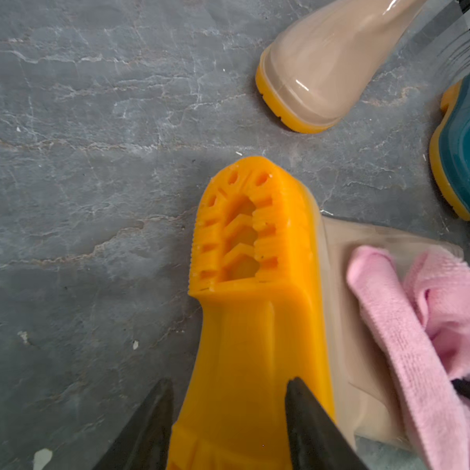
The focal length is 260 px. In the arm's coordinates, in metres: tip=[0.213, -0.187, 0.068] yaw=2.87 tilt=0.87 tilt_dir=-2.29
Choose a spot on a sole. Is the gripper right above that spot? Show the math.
Sole: at (258, 321)
Going straight down, the gripper lands at: (180, 362)
Gap right in the picture ≈ 0.015 m
Gap up in the picture ≈ 0.021 m
Picture right, in the arm's axes = (cos(yaw), sin(yaw)) = (cos(2.87), sin(2.87)) = (-0.963, 0.268)
Picture up, in the arm's axes = (-sin(yaw), cos(yaw)) = (-0.268, -0.963)
Move = gap right × picture right + gap up × picture up = 0.015 × (-0.963, 0.268) + 0.021 × (-0.268, -0.963) = (-0.020, -0.016) m
Target = tip + move = (0.213, -0.187) + (-0.020, -0.016) = (0.193, -0.203) m
Length of the move = √((-0.020)² + (-0.016)²) = 0.026 m
Lined up (within 0.02 m)? 0.026 ≥ 0.02, so no
